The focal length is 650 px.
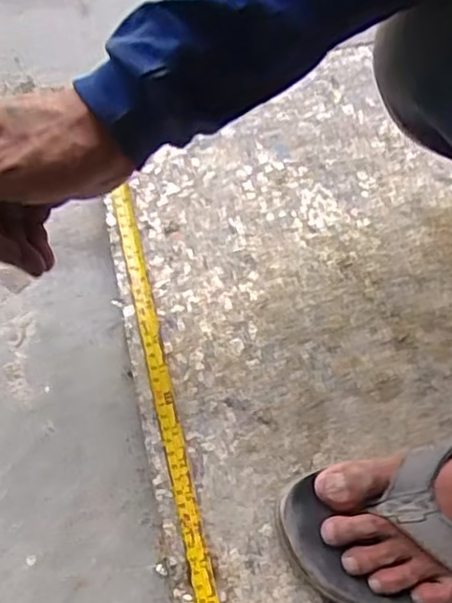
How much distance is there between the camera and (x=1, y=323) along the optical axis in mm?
533

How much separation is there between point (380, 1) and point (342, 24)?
19mm

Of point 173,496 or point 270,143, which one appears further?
point 270,143

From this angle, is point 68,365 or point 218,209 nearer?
point 68,365

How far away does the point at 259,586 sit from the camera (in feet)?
1.464

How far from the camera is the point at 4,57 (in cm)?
64.7

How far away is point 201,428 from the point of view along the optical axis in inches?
19.33

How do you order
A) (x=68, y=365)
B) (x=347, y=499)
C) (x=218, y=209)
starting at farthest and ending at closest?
(x=218, y=209) → (x=68, y=365) → (x=347, y=499)

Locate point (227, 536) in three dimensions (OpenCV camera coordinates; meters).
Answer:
(0.002, 0.174, 0.459)

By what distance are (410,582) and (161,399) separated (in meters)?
0.219

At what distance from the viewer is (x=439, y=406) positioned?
51.9 cm

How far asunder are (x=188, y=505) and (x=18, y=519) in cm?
13.2

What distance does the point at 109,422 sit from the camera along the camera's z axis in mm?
507

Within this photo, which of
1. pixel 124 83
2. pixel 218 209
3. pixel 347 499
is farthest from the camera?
pixel 218 209

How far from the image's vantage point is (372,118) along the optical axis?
62.8cm

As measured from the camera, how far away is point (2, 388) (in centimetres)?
50.8

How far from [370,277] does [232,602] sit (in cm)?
28.4

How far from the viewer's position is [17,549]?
17.93 inches

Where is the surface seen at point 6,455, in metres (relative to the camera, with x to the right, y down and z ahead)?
(-0.174, 0.122, 0.485)

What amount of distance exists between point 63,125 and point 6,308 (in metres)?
0.234

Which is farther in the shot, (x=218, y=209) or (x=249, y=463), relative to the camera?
(x=218, y=209)

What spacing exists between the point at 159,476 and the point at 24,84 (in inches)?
15.66

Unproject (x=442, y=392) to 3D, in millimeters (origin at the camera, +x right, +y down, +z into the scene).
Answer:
(168, 74, 524)
